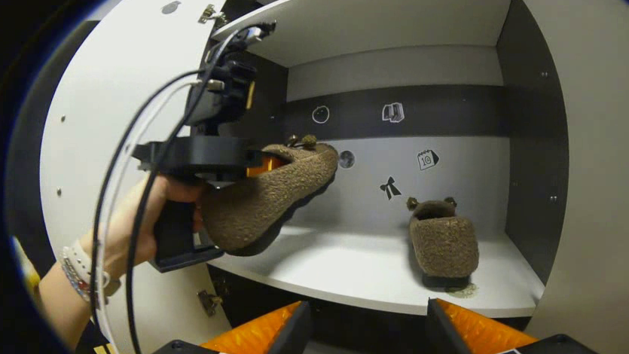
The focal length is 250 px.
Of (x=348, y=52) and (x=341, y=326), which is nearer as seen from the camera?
(x=341, y=326)

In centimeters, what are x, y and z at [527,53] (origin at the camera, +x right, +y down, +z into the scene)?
(26.3, -20.4, 18.2)

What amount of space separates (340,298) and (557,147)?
1.003 feet

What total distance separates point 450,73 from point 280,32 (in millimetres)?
349

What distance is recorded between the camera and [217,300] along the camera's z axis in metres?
0.350

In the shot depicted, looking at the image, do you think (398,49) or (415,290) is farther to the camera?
(398,49)

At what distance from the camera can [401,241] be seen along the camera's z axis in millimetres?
378

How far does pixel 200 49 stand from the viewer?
34.2 centimetres

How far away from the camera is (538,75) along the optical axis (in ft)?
0.554

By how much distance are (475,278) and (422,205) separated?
133 millimetres

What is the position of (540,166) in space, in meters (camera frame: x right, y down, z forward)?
(0.275, -0.024, 0.201)

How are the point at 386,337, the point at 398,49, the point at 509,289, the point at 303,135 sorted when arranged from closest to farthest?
the point at 509,289 → the point at 386,337 → the point at 398,49 → the point at 303,135

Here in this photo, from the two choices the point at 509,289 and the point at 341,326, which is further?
the point at 341,326

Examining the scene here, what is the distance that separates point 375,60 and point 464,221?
43.6 cm

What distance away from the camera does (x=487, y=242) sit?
1.030 feet

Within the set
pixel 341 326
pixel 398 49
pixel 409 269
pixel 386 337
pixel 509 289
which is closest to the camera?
pixel 509 289

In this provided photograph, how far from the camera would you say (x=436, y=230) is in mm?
205

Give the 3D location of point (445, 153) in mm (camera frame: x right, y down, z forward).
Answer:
(243, -56, 404)

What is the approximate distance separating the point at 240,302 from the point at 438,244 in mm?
412

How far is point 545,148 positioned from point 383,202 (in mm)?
333

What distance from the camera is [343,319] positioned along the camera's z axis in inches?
15.89

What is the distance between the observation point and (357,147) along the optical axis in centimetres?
49.5

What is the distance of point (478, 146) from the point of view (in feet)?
1.214
